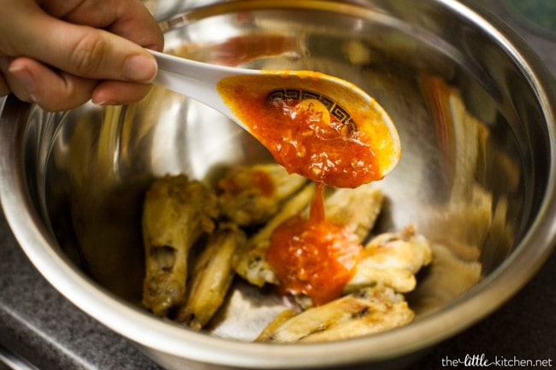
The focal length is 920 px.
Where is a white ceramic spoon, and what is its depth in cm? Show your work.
Location: (280, 85)
Opposite edges: (159, 67), (393, 126)
Span in pixels = √((393 - 159)² + (126 - 67)²) = 241 px
Actual span ≈ 11.1 cm
Distance from the camera = focal length × actual span / span in pixels = 920 × 11.1 / 241 = 42.4 cm
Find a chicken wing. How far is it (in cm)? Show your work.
Location: (342, 318)
Opposite edges: (258, 337), (407, 306)
Span in pixels = √((407 - 258)² + (337 - 306)²) = 152 px
Actual span ≈ 7.0 cm
Distance from the camera = focal length × actual span / span in pixels = 920 × 7.0 / 152 = 42.4 cm
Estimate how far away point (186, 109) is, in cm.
50.8
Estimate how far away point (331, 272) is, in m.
0.462
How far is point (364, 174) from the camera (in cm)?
42.2
